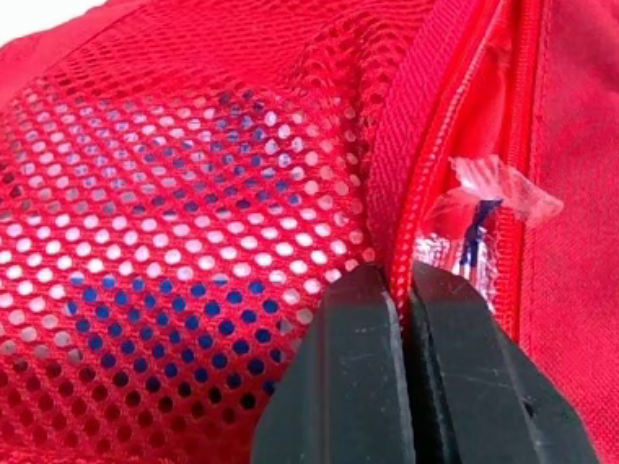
Which of point <432, 438> and point <592, 158> is at the front, depth-wise?
[A] point <592, 158>
[B] point <432, 438>
[B]
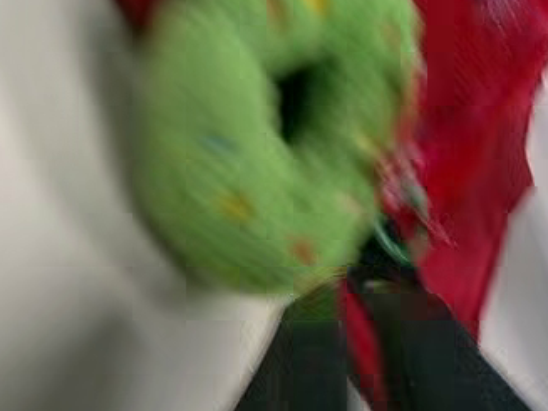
Which of point <128, 166> and point <62, 329> is at the front, depth-wise?
[A] point <128, 166>
[B] point <62, 329>
[B]
